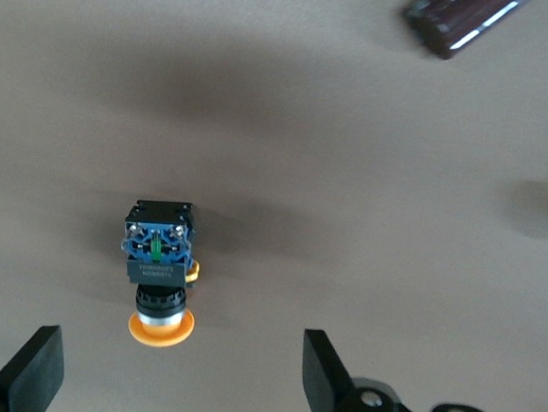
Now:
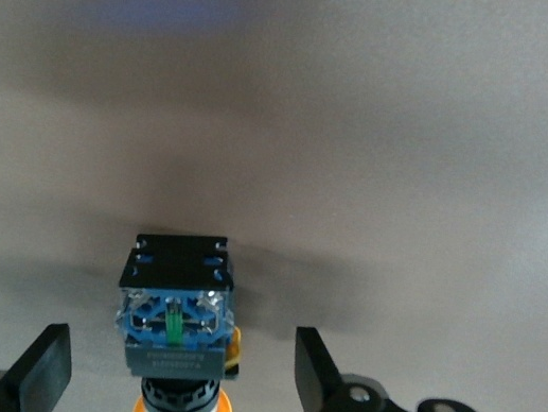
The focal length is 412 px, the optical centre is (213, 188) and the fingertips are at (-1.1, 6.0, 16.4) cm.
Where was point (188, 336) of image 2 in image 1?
[164, 255]
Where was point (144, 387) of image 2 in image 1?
[137, 293]
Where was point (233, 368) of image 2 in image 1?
[193, 284]
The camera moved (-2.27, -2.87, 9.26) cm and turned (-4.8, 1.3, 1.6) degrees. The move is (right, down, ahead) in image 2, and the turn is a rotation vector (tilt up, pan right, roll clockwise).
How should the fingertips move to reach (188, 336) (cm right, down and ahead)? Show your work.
Same point in image 1: (164, 255)
Lens distortion: small
Corrected for the turn = (164, 255) rotated by (4.8, -1.3, -1.6) degrees = (156, 222)
Shift in y = 222 - 336 = -114 px
Pixels from centre = 222 - 188 = 34 px
Depth = (focal length * move down - pixels from centre * move ahead) / shift = (412 * (-2.87) - 34 * 9.26) / (-114) = (-1182.44 - 314.84) / (-114) = -1497.28 / (-114) = 13.1 cm
Right of the camera = (x - centre x) * depth / focal length = (188 - 213) * 13.1 / 412 = -0.8 cm
Down from the camera = (y - centre y) * depth / focal length = (336 - 188) * 13.1 / 412 = 4.7 cm
From the fingertips = (right, down, depth) - fingertips = (-0.8, 4.7, 13.1) - (-1.1, 6.0, 16.4) = (0.3, -1.3, -3.3) cm
Would closing now pinch that exact spot? maybe
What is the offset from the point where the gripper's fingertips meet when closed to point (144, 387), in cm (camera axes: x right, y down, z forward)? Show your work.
Same point in image 1: (137, 293)
Lens distortion: small
Corrected for the turn = (137, 293) rotated by (4.8, -1.3, -1.6) degrees = (131, 259)
Shift in y = 259 - 387 = -128 px
Pixels from centre = 259 - 188 = 71 px
Depth = (focal length * move down - pixels from centre * move ahead) / shift = (412 * (-2.87) - 71 * 9.26) / (-128) = (-1182.44 - 657.46) / (-128) = -1839.9 / (-128) = 14.4 cm
Right of the camera = (x - centre x) * depth / focal length = (144 - 213) * 14.4 / 412 = -2.4 cm
Down from the camera = (y - centre y) * depth / focal length = (387 - 188) * 14.4 / 412 = 7.0 cm
From the fingertips = (right, down, depth) - fingertips = (-2.4, 7.0, 14.4) - (-1.1, 6.0, 16.4) = (-1.3, 1.0, -2.0) cm
Would closing now pinch that exact spot? yes
